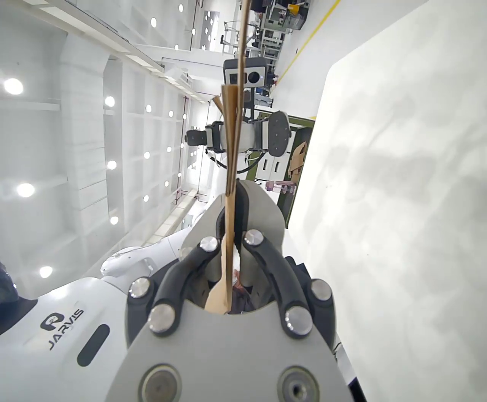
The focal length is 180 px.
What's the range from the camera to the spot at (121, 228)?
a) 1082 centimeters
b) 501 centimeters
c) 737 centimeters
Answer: b)
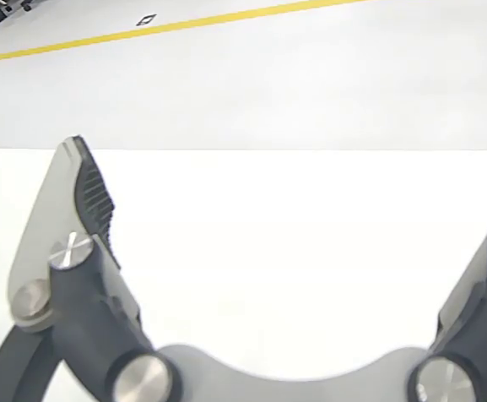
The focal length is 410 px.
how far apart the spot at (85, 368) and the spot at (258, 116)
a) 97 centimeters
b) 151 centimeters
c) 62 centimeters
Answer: b)
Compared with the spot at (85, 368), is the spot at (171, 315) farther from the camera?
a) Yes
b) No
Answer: a)
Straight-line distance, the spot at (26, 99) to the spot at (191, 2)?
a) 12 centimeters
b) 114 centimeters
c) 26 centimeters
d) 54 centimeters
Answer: b)
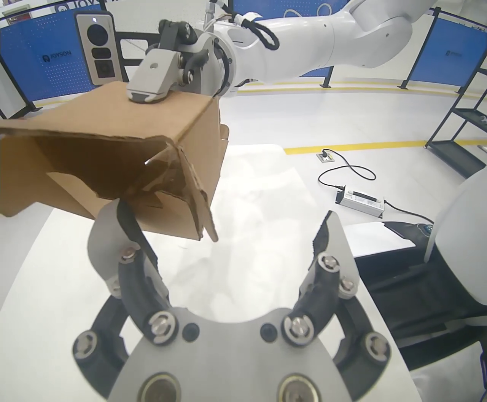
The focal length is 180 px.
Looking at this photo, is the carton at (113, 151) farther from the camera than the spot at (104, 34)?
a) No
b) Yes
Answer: a)
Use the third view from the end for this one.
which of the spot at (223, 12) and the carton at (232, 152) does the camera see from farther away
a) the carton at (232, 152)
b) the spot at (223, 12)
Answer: b)
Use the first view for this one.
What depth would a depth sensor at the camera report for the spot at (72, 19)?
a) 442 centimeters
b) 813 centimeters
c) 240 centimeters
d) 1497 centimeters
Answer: c)
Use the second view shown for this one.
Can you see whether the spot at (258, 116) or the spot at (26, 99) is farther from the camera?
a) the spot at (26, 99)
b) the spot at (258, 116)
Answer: a)
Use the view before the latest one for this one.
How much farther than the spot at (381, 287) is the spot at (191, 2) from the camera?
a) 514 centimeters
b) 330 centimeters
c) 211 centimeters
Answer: c)
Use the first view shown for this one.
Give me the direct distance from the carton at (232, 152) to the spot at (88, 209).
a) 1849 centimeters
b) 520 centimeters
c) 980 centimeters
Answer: b)
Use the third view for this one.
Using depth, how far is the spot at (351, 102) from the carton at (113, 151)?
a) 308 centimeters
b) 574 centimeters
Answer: a)
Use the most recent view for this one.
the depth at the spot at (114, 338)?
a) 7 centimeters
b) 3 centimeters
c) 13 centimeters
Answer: a)
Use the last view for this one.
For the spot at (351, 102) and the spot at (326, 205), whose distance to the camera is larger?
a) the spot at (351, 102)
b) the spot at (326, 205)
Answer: a)
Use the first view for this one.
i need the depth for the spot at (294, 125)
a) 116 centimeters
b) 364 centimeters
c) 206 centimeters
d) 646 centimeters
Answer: a)
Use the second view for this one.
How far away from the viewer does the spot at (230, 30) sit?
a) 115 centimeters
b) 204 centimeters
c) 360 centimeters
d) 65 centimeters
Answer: b)
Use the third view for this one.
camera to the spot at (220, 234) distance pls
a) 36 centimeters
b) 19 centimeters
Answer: a)
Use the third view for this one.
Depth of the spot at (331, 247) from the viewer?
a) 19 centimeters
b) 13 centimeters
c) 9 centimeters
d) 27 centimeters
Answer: c)
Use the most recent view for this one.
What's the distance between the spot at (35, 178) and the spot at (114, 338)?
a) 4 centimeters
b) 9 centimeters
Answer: b)
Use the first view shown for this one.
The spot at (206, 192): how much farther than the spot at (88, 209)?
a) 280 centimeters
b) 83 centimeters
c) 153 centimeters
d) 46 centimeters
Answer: a)
